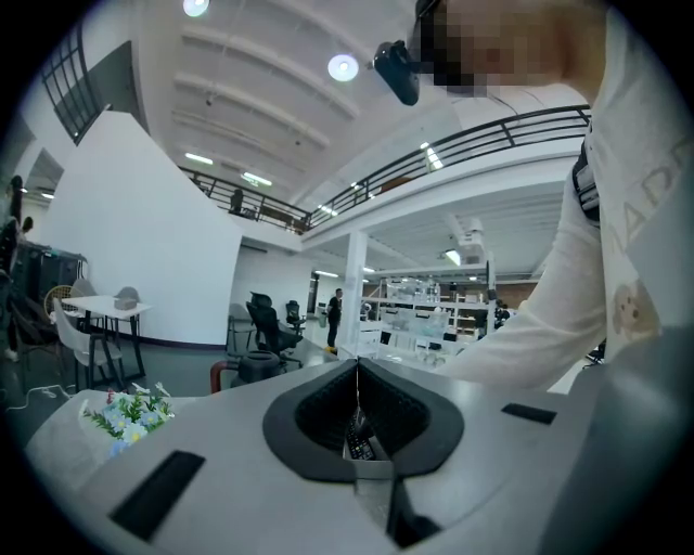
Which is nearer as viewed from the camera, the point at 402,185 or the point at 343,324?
the point at 402,185

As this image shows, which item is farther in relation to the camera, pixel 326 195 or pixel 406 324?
pixel 326 195

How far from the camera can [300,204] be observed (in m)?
6.819

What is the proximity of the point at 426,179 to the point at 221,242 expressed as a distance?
10.661 ft

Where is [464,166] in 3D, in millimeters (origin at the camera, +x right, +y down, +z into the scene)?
(1451, -1444, 1617)

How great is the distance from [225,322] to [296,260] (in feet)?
11.572

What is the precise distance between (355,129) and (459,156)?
3335 millimetres

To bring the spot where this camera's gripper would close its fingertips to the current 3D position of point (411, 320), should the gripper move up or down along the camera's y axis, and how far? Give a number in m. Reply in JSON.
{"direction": "down", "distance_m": 0.501}

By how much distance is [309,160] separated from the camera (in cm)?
531.5

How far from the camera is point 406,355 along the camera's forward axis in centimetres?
218.5

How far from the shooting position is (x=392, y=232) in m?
3.529

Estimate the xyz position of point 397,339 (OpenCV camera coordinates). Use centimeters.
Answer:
(107.0, 145.5, 364.6)

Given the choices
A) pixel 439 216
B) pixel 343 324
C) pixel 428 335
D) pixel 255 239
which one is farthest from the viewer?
pixel 255 239

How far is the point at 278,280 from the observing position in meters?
5.029

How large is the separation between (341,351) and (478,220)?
2.622 metres

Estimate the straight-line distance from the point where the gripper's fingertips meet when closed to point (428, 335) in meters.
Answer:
2.065

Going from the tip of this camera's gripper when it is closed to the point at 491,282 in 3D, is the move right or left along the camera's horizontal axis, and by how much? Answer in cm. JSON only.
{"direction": "right", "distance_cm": 140.4}

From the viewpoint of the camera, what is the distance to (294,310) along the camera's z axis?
519.5 cm

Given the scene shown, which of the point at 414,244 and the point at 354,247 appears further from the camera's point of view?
the point at 414,244

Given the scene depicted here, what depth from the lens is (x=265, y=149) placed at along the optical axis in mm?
4504

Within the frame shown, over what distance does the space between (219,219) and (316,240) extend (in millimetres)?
2219

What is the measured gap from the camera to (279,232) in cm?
411.9

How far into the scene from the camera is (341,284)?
6.697 m

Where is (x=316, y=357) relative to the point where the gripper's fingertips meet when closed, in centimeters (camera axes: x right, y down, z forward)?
(-64.1, 134.6, 258.5)

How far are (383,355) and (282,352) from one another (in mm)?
1547

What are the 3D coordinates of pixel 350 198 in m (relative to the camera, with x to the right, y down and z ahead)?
(-0.030, -2.139, 4.148)

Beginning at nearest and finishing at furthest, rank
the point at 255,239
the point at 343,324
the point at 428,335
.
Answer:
the point at 428,335 → the point at 343,324 → the point at 255,239
